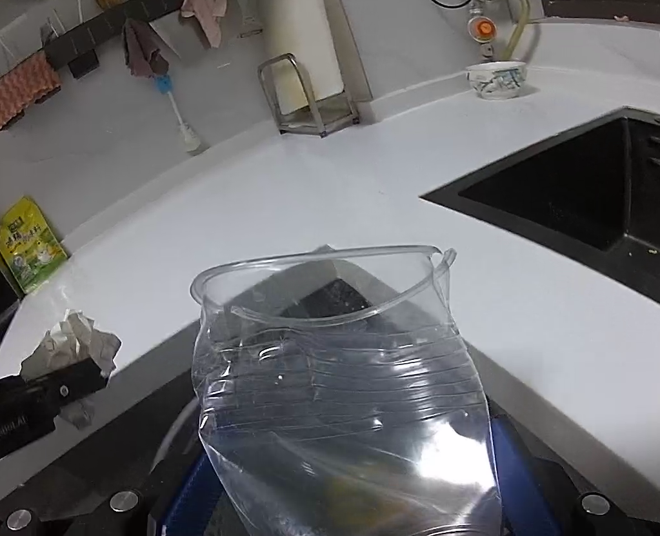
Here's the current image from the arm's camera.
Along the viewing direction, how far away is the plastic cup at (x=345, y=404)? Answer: 11.5 centimeters
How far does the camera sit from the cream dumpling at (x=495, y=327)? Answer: I'd need a view that shows the cream dumpling, and this one doesn't.
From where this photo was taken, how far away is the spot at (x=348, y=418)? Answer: 11.3 centimeters
